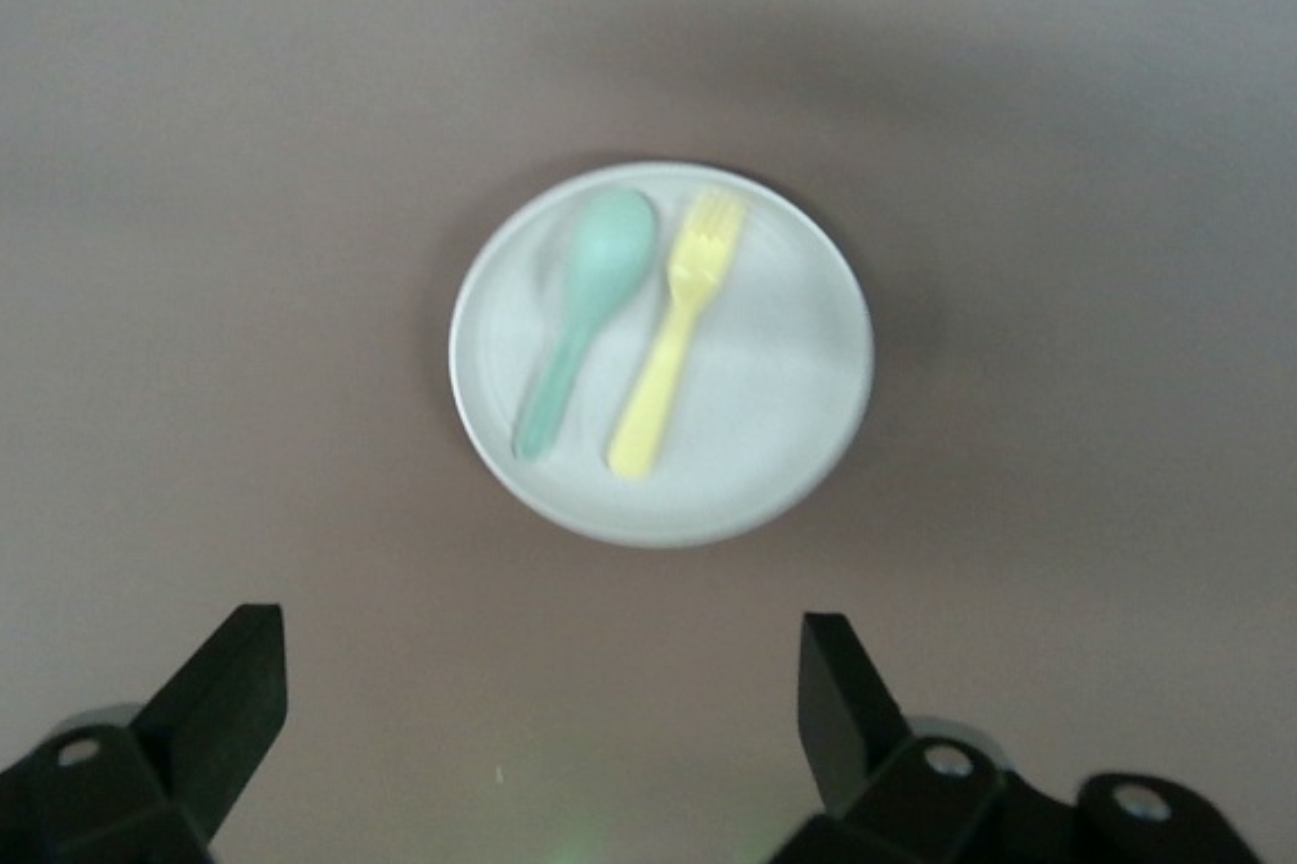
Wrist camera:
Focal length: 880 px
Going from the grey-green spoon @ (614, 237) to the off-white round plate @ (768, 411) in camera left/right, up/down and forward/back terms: 8.0 centimetres right, 8.4 centimetres down and 5.4 centimetres forward.
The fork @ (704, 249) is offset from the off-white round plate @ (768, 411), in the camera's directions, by 3.7 centimetres left, 8.0 centimetres up and 3.8 centimetres back.
